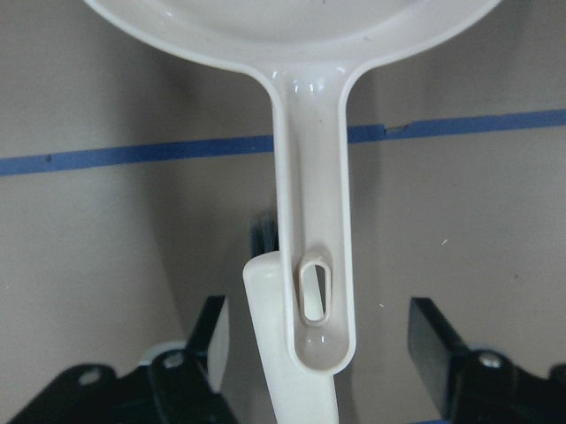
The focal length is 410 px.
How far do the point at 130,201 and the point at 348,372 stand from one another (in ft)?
0.61

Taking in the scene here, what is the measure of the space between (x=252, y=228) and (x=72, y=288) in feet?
0.38

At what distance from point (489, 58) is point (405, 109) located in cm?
5.6

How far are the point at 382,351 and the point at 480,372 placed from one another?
18.9cm

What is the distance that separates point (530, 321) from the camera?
28.8 cm

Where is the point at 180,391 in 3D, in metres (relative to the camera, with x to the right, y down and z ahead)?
(-0.024, 0.041, 0.093)

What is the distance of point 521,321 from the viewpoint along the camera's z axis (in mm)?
288

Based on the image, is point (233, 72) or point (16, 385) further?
point (16, 385)

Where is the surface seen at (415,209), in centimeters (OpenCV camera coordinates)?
(8.1, -0.1, 25.7)

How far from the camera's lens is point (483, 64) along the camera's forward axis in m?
0.24

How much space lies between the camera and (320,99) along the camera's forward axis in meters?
0.19

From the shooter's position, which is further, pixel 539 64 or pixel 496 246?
pixel 496 246

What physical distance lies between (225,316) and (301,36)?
5.71 inches

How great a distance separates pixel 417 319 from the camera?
0.461 feet

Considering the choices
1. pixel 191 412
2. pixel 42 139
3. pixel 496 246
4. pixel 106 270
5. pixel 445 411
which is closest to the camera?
pixel 191 412

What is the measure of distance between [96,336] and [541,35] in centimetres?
32.5

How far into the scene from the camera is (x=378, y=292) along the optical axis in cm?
27.1

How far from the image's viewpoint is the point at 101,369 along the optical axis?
0.321 ft

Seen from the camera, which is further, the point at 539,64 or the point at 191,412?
the point at 539,64

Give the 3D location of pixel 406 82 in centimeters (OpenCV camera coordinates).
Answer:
(6.9, -7.4, 23.6)

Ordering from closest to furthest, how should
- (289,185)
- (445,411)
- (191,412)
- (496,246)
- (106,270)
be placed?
(191,412)
(445,411)
(289,185)
(106,270)
(496,246)

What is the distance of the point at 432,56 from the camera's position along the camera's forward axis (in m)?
0.23

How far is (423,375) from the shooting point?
0.14 metres
